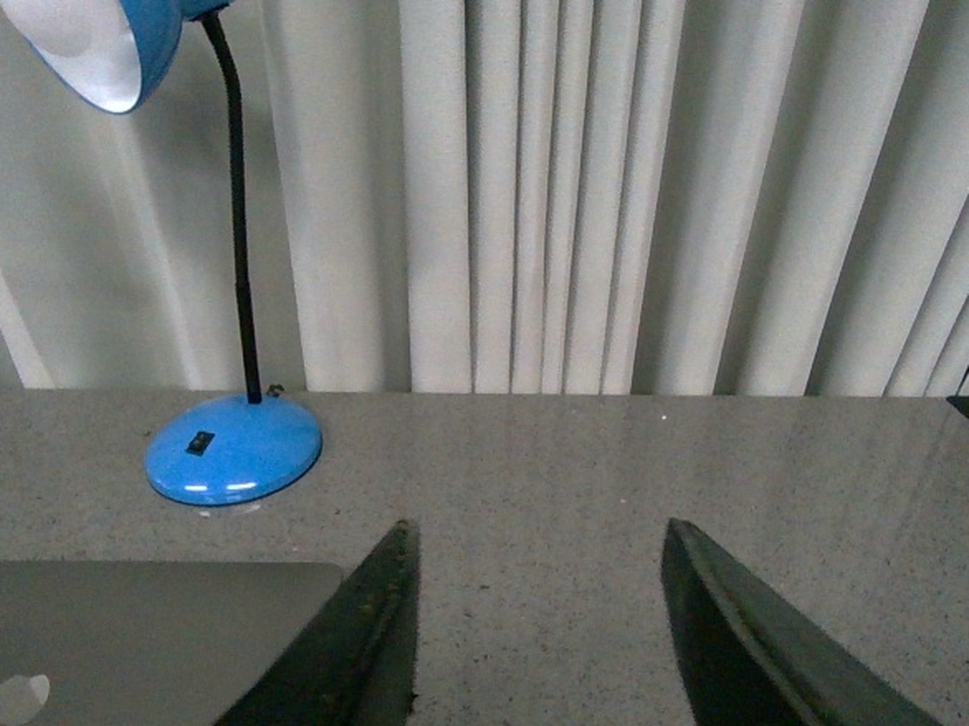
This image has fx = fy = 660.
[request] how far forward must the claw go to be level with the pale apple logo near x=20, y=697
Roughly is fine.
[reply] About 14 cm.
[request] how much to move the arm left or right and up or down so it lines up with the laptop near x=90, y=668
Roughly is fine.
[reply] Needs 22 cm to the left and 24 cm down to point at the laptop near x=90, y=668.
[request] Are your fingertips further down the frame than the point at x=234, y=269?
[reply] Yes.
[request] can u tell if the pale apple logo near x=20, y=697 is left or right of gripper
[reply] Pretty sure it's left.
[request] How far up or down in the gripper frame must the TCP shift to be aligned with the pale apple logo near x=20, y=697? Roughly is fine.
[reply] Go 24 cm down.
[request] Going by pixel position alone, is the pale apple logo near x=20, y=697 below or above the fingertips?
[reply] The pale apple logo near x=20, y=697 appears below the fingertips in the photo.
